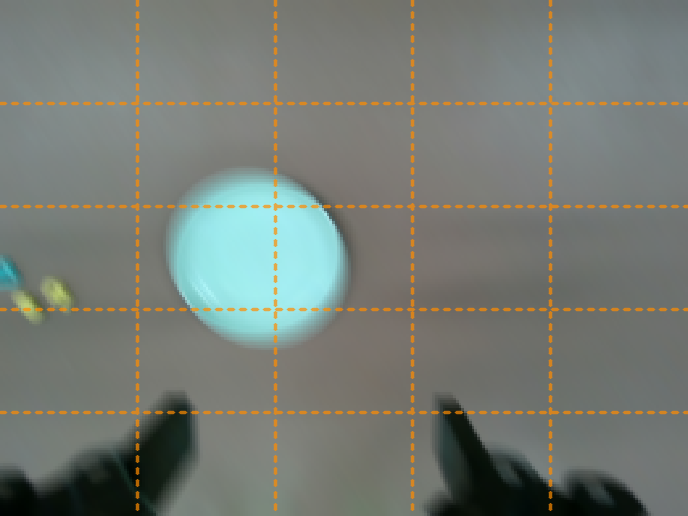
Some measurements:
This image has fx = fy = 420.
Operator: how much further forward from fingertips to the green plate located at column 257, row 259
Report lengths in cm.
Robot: Around 34.4 centimetres.
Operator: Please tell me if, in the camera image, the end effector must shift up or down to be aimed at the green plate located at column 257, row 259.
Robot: Up.
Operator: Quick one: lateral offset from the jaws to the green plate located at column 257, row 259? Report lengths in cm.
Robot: 9.3 centimetres left.
